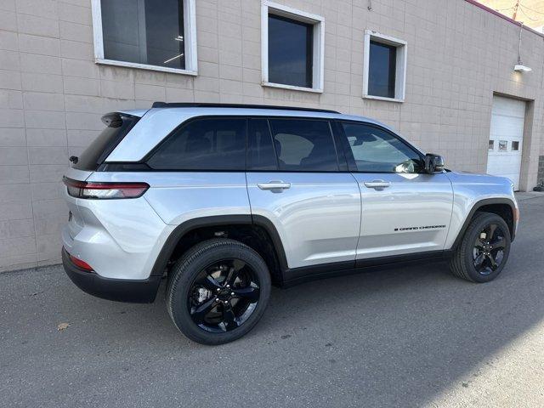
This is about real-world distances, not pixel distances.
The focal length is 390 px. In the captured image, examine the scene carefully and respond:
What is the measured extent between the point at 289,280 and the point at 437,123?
8.50 metres

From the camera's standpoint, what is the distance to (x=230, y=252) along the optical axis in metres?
3.05

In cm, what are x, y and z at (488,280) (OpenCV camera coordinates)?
(248, 87, 450)

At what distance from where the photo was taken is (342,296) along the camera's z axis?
4129 millimetres

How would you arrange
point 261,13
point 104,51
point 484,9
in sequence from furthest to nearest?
point 484,9 > point 261,13 > point 104,51

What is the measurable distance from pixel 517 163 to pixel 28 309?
592 inches

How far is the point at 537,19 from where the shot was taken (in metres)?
20.2

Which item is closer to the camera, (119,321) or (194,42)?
(119,321)

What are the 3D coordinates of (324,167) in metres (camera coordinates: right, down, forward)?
(0.47, -0.32, 3.52)

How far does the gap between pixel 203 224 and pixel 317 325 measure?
4.62ft

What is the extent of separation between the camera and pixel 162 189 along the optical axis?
2826 mm

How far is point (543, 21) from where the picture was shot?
64.8 ft

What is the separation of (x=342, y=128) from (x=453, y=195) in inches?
55.9

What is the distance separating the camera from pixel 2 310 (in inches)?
150

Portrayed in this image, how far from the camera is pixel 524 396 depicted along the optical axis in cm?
251

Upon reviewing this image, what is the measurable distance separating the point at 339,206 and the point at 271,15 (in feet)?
16.7

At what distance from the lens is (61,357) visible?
2.99 metres

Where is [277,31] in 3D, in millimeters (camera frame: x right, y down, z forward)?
(103, -3208, 7312)

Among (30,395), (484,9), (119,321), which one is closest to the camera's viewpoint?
(30,395)

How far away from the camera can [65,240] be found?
318 cm

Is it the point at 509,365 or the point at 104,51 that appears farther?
the point at 104,51

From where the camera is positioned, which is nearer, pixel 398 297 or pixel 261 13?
pixel 398 297

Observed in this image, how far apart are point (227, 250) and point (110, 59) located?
3782 mm
